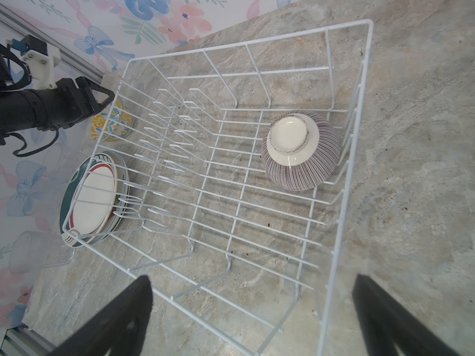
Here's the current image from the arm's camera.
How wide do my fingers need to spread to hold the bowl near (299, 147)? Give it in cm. 10.3 cm.
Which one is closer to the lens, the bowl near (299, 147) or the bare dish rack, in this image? The bowl.
